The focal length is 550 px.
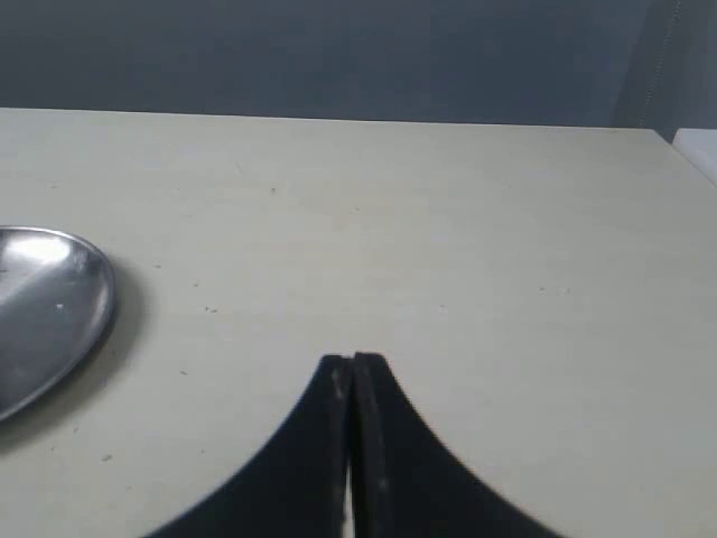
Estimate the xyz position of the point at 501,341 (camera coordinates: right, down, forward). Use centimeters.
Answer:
(9.8, 6.5, 37.6)

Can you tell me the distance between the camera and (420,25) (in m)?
0.825

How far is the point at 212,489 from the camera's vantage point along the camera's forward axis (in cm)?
28.2

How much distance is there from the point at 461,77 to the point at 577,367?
0.623 m

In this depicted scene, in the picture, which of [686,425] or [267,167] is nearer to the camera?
[686,425]

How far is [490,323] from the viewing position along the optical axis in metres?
0.390

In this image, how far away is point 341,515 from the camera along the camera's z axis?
0.064m

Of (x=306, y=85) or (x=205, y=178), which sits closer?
(x=205, y=178)

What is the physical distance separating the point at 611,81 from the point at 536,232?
56.3cm

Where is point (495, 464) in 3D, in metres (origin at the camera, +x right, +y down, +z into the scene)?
(0.075, 0.117, 0.299)

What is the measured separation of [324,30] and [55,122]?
1.274 feet

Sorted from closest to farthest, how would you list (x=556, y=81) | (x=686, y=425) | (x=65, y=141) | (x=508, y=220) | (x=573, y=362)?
1. (x=686, y=425)
2. (x=573, y=362)
3. (x=508, y=220)
4. (x=65, y=141)
5. (x=556, y=81)

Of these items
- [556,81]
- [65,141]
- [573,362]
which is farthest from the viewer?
[556,81]

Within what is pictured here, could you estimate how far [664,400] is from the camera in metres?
0.339

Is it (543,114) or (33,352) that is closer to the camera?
(33,352)

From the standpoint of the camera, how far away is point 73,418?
31.4 centimetres

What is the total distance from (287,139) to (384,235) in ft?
0.702

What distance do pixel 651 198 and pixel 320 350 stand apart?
0.376 metres

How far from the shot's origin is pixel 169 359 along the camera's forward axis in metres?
0.352

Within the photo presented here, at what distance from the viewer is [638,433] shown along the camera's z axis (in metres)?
0.319

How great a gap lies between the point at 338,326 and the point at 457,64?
2.013ft

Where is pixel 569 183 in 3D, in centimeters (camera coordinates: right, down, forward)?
(21.6, -6.4, 56.4)

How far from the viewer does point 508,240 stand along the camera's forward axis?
0.475 meters
